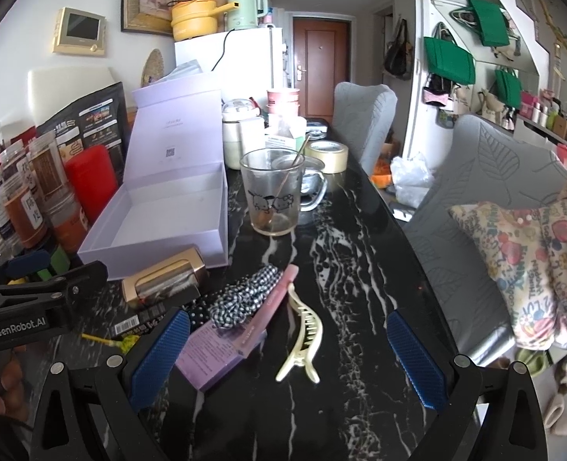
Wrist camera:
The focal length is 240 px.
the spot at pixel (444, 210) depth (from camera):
43.4 cm
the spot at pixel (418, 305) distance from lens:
24.3 cm
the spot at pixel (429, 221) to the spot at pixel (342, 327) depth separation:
24.3 cm
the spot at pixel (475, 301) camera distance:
29.6 cm
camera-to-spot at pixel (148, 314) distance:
21.2 cm
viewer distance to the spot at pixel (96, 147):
34.1 cm
